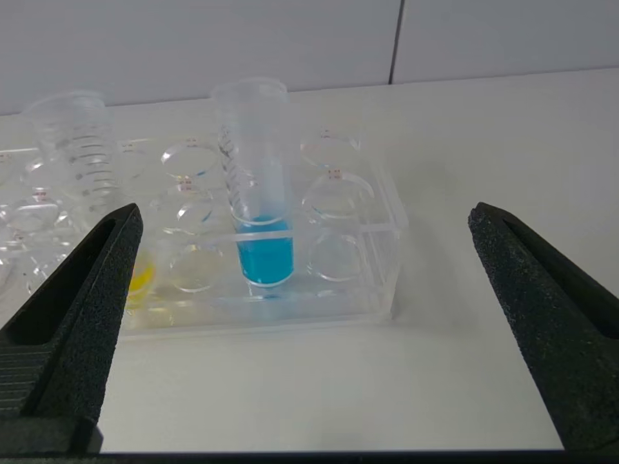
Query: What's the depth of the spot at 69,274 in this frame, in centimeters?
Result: 8.5 cm
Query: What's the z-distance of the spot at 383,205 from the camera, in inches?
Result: 11.9 in
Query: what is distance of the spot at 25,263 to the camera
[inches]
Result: 10.0 in
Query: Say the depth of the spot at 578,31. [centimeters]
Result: 40.2 cm
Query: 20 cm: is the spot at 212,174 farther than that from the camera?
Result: yes
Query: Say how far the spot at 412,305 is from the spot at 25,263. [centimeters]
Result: 24.5 cm
